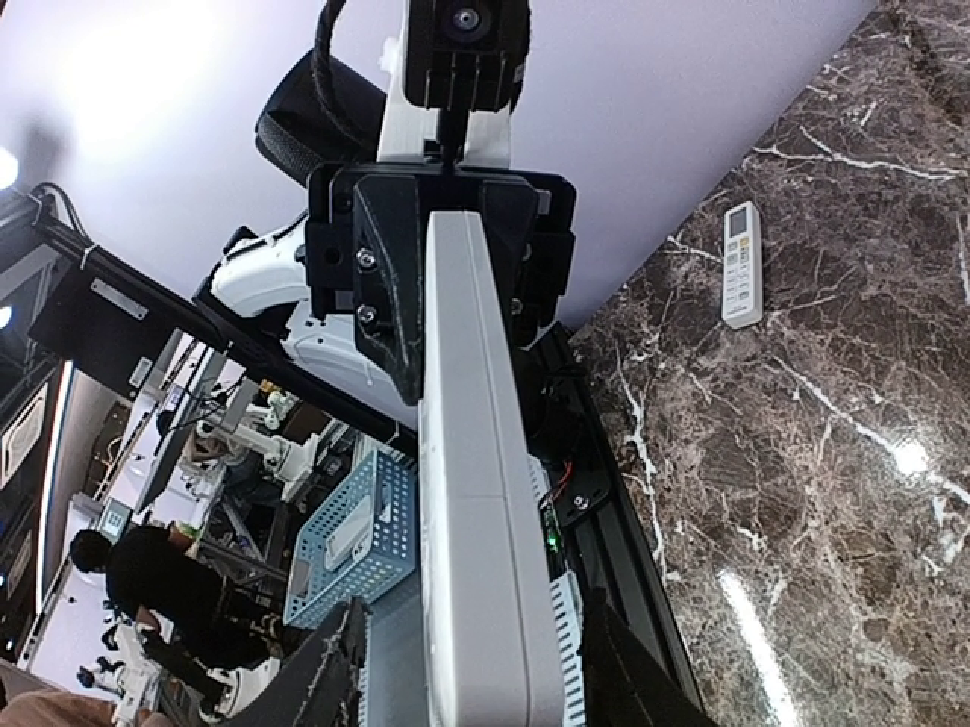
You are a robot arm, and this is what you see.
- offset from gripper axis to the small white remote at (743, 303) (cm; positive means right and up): (24.5, -4.6)
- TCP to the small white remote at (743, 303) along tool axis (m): 0.345
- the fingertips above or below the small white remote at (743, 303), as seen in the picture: below
